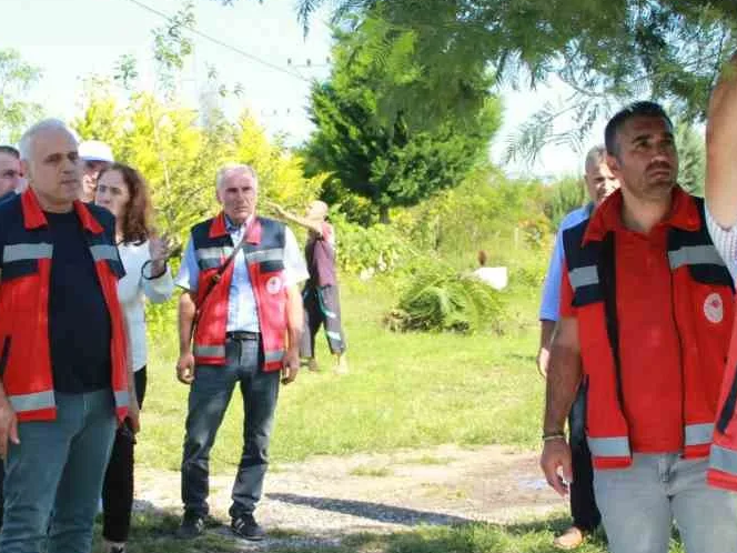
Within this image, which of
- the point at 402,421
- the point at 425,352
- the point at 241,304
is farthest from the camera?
the point at 425,352

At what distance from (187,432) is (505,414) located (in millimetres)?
5634

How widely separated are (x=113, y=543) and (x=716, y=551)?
389 cm

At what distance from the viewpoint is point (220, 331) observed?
8169 mm

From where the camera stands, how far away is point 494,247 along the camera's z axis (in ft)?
110

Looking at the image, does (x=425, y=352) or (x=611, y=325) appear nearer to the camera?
(x=611, y=325)

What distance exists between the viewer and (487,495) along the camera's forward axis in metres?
9.90

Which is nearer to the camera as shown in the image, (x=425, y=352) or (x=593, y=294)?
(x=593, y=294)

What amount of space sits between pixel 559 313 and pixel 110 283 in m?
1.83

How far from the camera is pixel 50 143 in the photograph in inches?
215

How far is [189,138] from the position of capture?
825 inches

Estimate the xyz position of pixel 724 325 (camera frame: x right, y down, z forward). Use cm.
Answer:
(106, 15, 450)

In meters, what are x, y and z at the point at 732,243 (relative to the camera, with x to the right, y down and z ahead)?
(0.89, -0.08, 3.71)

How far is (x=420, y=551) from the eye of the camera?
783cm

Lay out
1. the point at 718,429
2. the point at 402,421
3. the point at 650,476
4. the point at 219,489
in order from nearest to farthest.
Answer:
the point at 718,429 → the point at 650,476 → the point at 219,489 → the point at 402,421

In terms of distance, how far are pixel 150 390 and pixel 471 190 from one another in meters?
19.4

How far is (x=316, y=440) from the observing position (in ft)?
39.4

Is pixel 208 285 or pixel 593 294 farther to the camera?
pixel 208 285

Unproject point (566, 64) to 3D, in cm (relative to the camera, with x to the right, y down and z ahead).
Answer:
(47, -50, 360)

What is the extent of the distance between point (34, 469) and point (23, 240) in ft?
2.77

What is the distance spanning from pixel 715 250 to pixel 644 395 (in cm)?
48

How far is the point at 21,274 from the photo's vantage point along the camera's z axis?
5.37 meters

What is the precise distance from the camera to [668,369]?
446 centimetres
